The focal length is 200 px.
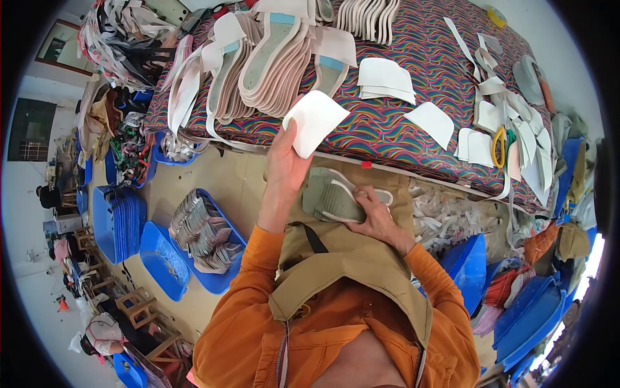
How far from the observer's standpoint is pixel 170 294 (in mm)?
1204

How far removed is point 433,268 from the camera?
360 mm

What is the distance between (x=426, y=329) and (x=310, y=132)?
33.8cm

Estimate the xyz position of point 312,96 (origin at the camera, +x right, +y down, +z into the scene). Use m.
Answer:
(0.007, -0.154, 0.299)

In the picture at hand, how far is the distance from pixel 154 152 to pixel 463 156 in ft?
5.704

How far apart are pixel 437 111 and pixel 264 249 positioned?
1.557 feet

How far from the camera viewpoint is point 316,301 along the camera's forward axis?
0.216 meters

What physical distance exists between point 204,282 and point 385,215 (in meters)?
1.219

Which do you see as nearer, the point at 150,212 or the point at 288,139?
the point at 288,139

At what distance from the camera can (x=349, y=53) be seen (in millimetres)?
339

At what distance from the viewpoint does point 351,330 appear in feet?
0.505

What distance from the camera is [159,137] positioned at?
1.139 metres

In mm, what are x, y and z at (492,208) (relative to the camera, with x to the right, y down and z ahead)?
(1302, 121, 932)

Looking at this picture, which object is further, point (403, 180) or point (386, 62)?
point (403, 180)

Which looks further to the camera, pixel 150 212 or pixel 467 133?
pixel 150 212

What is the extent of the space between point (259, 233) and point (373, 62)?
424mm

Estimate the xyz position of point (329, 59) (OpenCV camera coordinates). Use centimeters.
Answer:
(4.9, -29.3, 37.3)

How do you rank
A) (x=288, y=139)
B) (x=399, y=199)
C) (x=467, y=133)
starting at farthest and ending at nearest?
(x=399, y=199), (x=467, y=133), (x=288, y=139)

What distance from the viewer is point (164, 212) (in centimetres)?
136.2

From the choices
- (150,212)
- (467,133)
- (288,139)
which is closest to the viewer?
(288,139)

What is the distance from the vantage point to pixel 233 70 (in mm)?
317

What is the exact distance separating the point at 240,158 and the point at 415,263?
3.450 ft

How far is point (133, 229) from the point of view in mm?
1209
